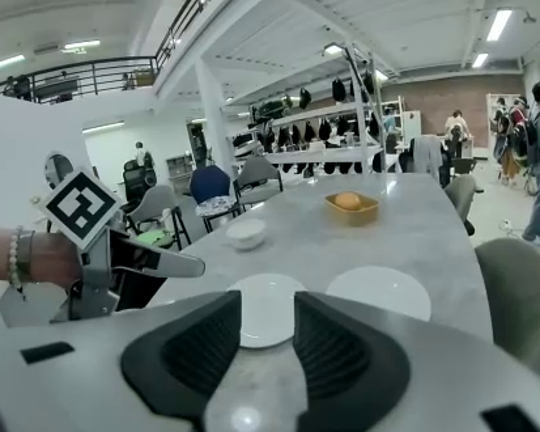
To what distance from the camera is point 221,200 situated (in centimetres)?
194.5

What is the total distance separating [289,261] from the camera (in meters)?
0.418

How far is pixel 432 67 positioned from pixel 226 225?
19.783 ft

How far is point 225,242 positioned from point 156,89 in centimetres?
457.5

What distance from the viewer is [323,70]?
4.951ft

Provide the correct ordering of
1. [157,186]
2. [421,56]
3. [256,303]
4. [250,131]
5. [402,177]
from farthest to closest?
[421,56] → [250,131] → [157,186] → [402,177] → [256,303]

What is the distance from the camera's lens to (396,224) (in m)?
0.457

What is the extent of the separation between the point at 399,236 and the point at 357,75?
1340 millimetres

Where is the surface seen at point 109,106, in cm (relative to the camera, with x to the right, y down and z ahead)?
(-331.8, -216.8, 296.8)

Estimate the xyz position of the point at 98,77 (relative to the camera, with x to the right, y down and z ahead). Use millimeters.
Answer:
(-3610, -2799, 2703)

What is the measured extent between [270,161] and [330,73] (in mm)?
1157

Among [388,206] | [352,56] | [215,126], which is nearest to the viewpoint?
[388,206]

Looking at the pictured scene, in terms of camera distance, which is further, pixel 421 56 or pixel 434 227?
pixel 421 56

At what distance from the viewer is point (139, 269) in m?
0.190

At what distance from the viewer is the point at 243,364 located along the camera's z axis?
0.727 ft

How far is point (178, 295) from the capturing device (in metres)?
0.363

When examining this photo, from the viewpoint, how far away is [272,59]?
310.8 cm

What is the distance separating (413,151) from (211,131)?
2428mm

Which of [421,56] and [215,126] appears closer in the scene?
[215,126]

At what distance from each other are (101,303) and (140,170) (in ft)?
10.997

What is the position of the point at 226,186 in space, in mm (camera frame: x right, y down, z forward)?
(-457, -309, 2034)

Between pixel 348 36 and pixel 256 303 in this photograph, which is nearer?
pixel 256 303

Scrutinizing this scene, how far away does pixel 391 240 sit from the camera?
0.404 meters
